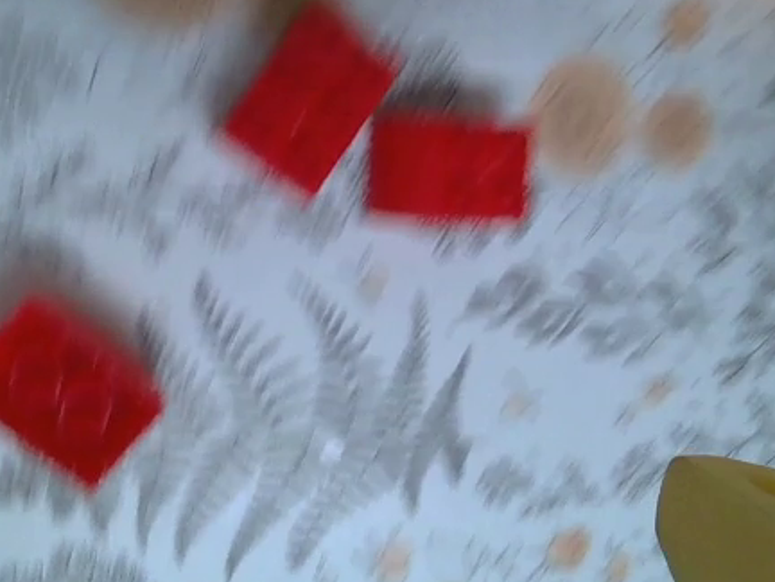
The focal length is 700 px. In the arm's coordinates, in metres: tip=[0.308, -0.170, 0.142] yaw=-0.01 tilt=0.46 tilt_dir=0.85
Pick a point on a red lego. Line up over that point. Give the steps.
Red lego: pixel (49, 378)
Going straight down, the gripper lands at: (184, 310)
Offset right in the image ≈ -0.039 m
Offset up in the image ≈ -0.010 m
Image right, in the arm's axes = (cos(yaw), sin(yaw)) = (cos(-0.01), sin(-0.01)) = (1.000, -0.010)
Image up, in the arm's axes = (-sin(yaw), cos(yaw)) = (0.010, 1.000)
Move = offset right · image right + offset up · image up = -0.039 · (1.000, -0.010) + (-0.010) · (0.010, 1.000) = (-0.039, -0.010) m
Target = tip + move = (0.308, -0.170) + (-0.039, -0.010) = (0.269, -0.180) m
Distance to move = √((-0.039)² + (-0.010)²) = 0.040 m
Already lined up (within 0.02 m)? 0.040 ≥ 0.02, so no
